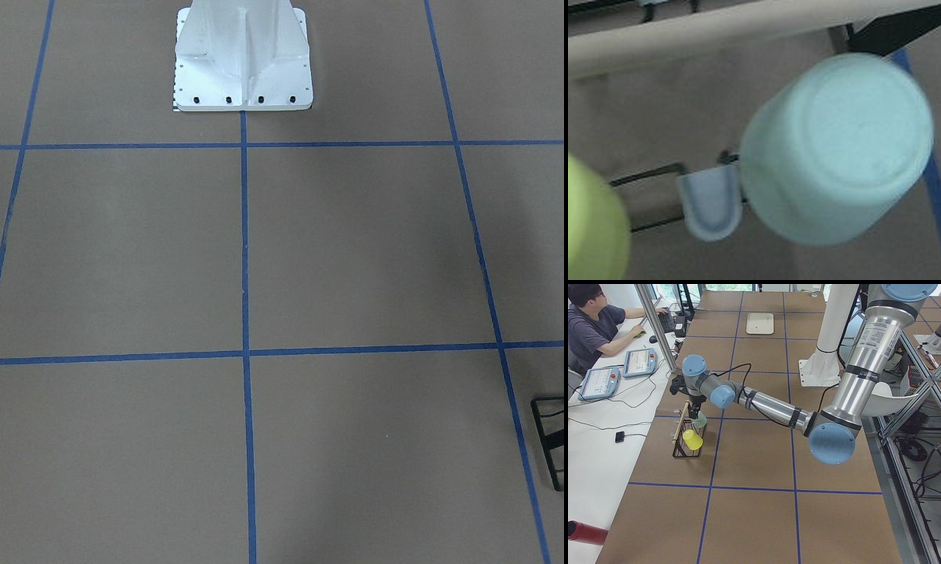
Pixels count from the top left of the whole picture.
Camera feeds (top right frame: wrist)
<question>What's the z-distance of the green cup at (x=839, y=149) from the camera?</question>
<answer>From the lens, the green cup at (x=839, y=149) is about 251 millimeters away.</answer>
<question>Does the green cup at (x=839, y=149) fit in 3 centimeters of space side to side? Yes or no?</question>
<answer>no</answer>
